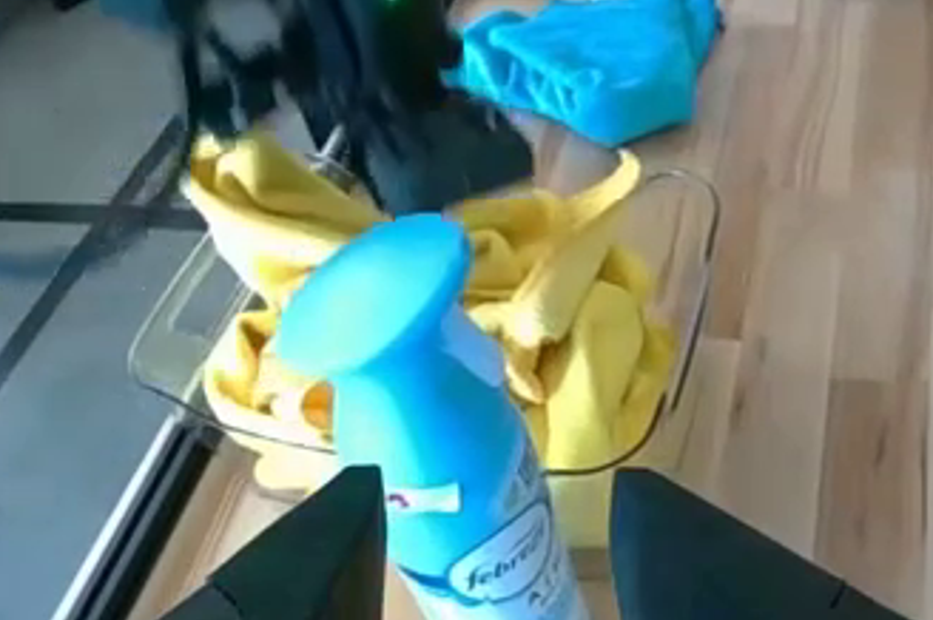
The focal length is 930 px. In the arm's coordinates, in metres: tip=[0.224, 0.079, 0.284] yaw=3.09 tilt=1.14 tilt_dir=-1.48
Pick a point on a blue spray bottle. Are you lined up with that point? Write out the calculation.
Blue spray bottle: at (376, 331)
Going straight down, the gripper lands: below the image
Gap right in the image ≈ -0.039 m
Gap up in the image ≈ 0.096 m
Image right, in the arm's axes = (cos(yaw), sin(yaw)) = (cos(3.09), sin(3.09)) = (-0.999, 0.052)
Image up, in the arm's axes = (-sin(yaw), cos(yaw)) = (-0.052, -0.999)
Move = gap right × image right + gap up × image up = -0.039 × (-0.999, 0.052) + 0.096 × (-0.052, -0.999) = (0.034, -0.098) m
New position = tip + move = (0.224, 0.079) + (0.034, -0.098) = (0.258, -0.019) m
Distance to move = √(0.034² + (-0.098)²) = 0.104 m
Lined up (within 0.02 m)? 0.104 ≥ 0.02, so no
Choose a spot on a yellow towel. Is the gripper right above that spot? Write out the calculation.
Yellow towel: at (561, 285)
Going straight down, the gripper lands: below the image
Gap right in the image ≈ -0.002 m
Gap up in the image ≈ 0.215 m
Image right, in the arm's axes = (cos(yaw), sin(yaw)) = (cos(3.09), sin(3.09)) = (-0.999, 0.052)
Image up, in the arm's axes = (-sin(yaw), cos(yaw)) = (-0.052, -0.999)
Move = gap right × image right + gap up × image up = -0.002 × (-0.999, 0.052) + 0.215 × (-0.052, -0.999) = (-0.009, -0.215) m
New position = tip + move = (0.224, 0.079) + (-0.009, -0.215) = (0.215, -0.136) m
Distance to move = √((-0.009)² + (-0.215)²) = 0.215 m
Lined up (within 0.02 m)? 0.215 ≥ 0.02, so no
